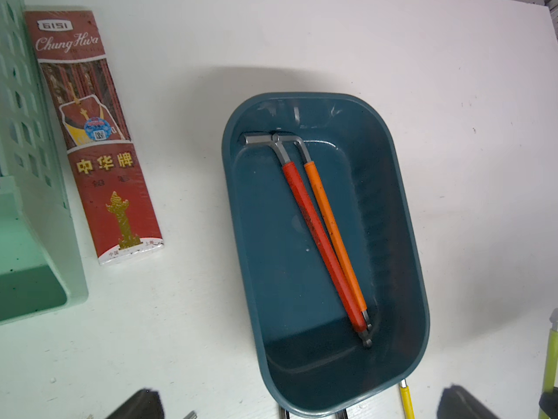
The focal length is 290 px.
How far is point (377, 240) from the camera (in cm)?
32.2
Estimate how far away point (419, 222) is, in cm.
37.4
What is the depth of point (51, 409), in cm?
21.8
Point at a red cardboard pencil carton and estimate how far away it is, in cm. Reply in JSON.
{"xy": [69, 51], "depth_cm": 23.7}
